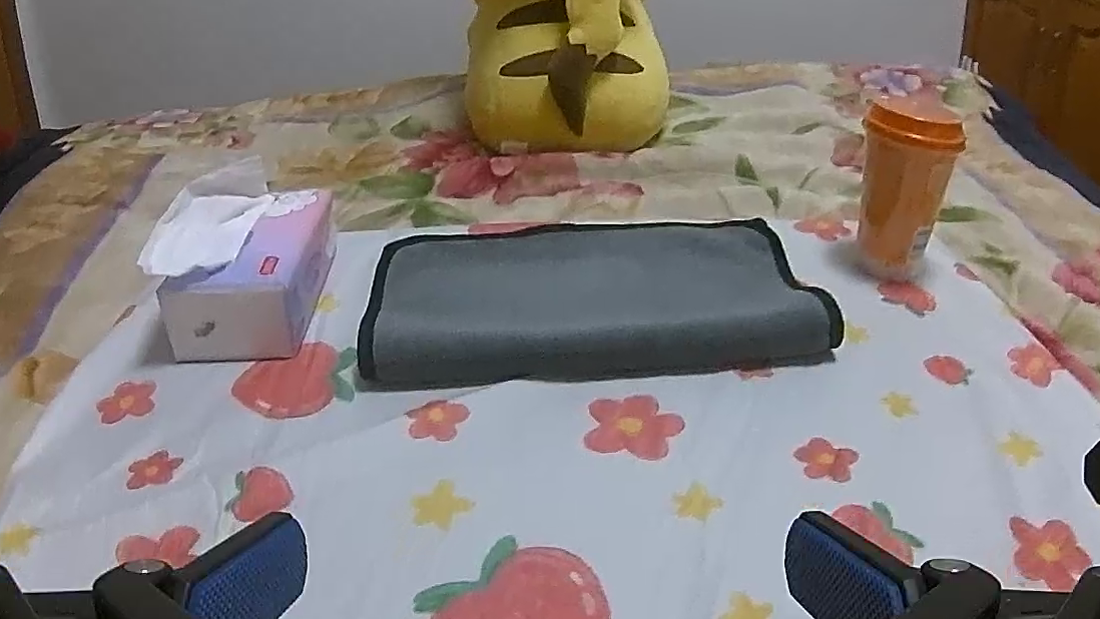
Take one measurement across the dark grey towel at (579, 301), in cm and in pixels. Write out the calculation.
Real size: about 29.3 cm
Edge pixels: (366, 313), (820, 289)
Apparent size = sqrt((820 - 366)^2 + (313 - 289)^2) = 455 px
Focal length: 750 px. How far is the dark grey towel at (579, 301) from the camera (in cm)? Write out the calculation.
Distance = focal length * real size / apparent size = 750 * 29.3 / 455 = 48.3 cm
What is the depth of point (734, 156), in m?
0.79
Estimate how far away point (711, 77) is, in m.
1.03
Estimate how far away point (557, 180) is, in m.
0.73
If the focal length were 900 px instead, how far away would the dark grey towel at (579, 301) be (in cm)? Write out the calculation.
Distance = focal length * real size / apparent size = 900 * 29.3 / 455 = 58.0 cm
